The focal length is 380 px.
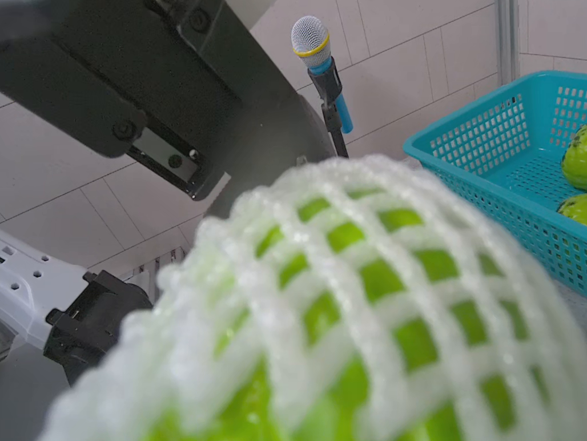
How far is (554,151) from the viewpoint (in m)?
0.54

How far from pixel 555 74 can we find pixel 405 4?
289 mm

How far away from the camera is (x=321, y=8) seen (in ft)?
2.14

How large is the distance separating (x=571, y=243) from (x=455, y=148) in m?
0.26

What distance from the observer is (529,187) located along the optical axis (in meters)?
0.50

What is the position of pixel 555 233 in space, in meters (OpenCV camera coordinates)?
(0.240, 0.012, 0.322)

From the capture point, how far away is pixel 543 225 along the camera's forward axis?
1.098 feet

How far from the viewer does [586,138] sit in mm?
427

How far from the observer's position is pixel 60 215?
69.4 centimetres

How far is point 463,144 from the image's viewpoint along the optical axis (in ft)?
1.77

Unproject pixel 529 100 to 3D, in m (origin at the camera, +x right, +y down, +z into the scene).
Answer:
(0.358, -0.167, 0.543)

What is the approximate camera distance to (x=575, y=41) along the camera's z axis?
59.9 centimetres

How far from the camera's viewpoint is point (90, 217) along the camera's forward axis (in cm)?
70.5

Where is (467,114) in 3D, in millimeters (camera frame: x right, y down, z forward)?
(253, -141, 529)
